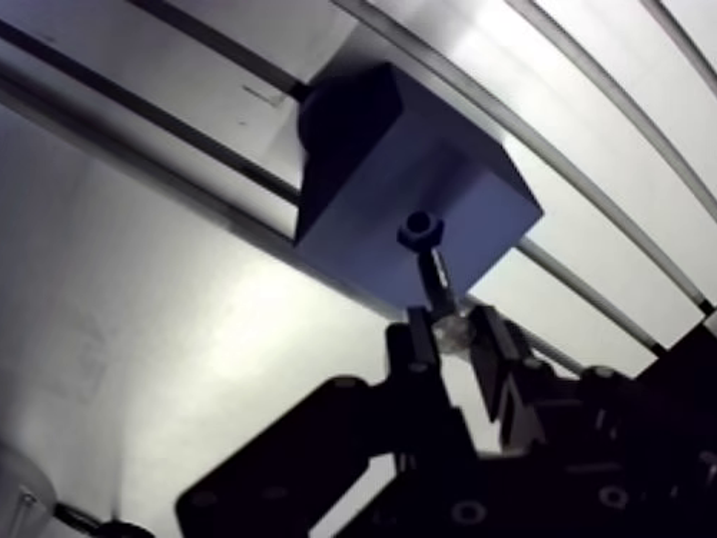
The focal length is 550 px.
Q1. how far between the blue-grey block @ (365, 172) and the spot at pixel (329, 85)
A1. Approx. 0.069 m

Q2. Could you estimate how far the blue-grey block @ (365, 172) is from the camera?
A2. Approx. 0.203 m

Q3. What is the Euclidean distance between the spot at pixel (140, 262) and the spot at pixel (50, 192)?
A3. Approx. 0.067 m

Q4. Let me know the depth of the spot at pixel (329, 85).
A4. Approx. 0.248 m

Q5. Please tell me the depth of the spot at pixel (216, 255) as seen from the camera.
A5. Approx. 0.295 m

Q6. Estimate the camera's range to the spot at pixel (140, 262).
A6. Approx. 0.296 m

